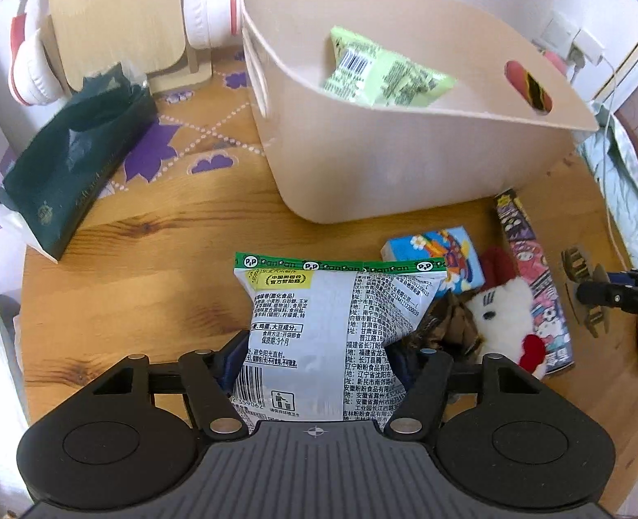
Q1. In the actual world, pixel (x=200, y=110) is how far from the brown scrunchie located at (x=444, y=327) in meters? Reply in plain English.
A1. Between pixel (x=200, y=110) and the brown scrunchie located at (x=444, y=327), the distance is 0.268m.

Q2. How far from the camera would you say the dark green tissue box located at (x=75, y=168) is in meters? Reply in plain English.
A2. Measured from the camera, the dark green tissue box located at (x=75, y=168) is 0.163m away.

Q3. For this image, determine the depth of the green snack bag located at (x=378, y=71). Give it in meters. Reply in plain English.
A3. Seen from the camera, the green snack bag located at (x=378, y=71) lies at a depth of 0.192m.

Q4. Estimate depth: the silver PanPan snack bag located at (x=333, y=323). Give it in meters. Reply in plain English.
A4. The camera's distance to the silver PanPan snack bag located at (x=333, y=323) comes out to 0.120m.

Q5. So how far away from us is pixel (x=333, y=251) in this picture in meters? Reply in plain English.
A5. The image puts pixel (x=333, y=251) at a depth of 0.202m.

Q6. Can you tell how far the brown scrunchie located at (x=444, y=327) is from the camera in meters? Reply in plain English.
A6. The image puts the brown scrunchie located at (x=444, y=327) at a depth of 0.164m.

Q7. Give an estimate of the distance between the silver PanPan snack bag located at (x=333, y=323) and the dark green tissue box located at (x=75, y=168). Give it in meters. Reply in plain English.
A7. The silver PanPan snack bag located at (x=333, y=323) and the dark green tissue box located at (x=75, y=168) are 0.213m apart.

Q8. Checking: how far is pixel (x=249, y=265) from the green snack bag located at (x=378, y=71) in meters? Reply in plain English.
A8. The 3D distance between pixel (x=249, y=265) and the green snack bag located at (x=378, y=71) comes to 0.169m.

